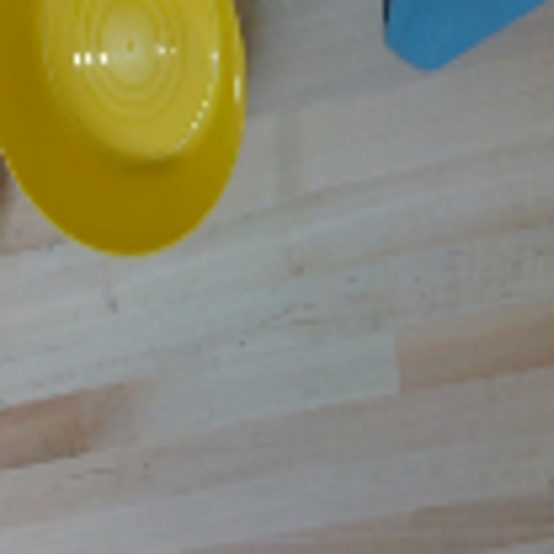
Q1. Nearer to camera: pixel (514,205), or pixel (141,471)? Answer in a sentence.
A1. Pixel (514,205) sits closer.

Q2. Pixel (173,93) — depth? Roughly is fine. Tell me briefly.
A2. Approximately 351 mm.

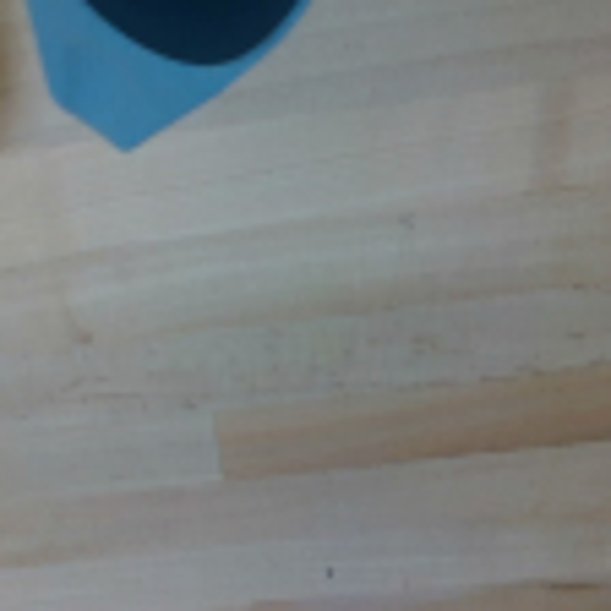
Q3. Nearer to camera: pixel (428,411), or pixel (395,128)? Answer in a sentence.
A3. Pixel (395,128) sits closer.

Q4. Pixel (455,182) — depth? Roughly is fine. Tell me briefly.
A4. Approximately 278 mm.

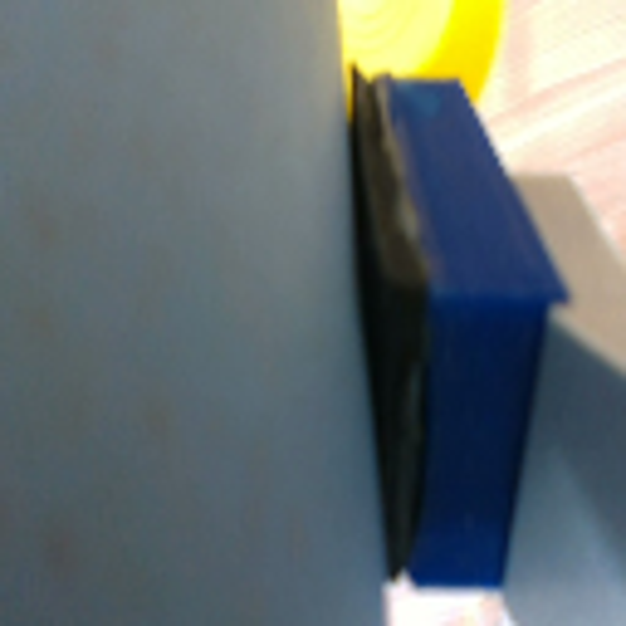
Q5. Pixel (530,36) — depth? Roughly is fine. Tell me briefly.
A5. Approximately 350 mm.

